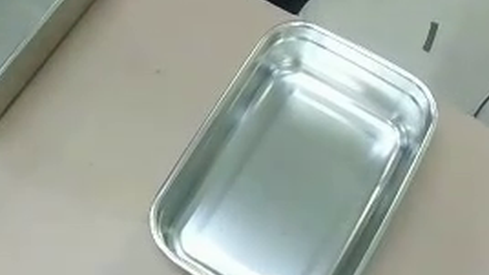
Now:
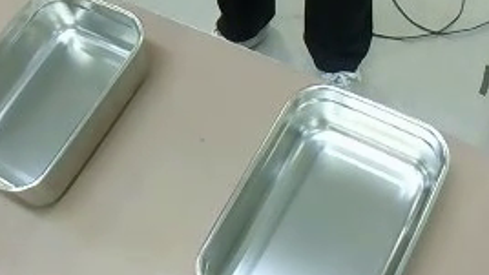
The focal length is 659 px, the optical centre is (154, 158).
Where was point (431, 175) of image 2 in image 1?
[411, 134]
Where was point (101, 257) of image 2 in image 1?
[36, 195]
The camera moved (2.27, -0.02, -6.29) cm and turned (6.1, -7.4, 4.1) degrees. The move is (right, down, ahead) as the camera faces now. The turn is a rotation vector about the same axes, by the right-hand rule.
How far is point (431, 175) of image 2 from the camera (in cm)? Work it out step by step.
Match in image 1: (411, 134)
Lens distortion: too large to triangulate
Depth by eye ≈ 46.8 cm
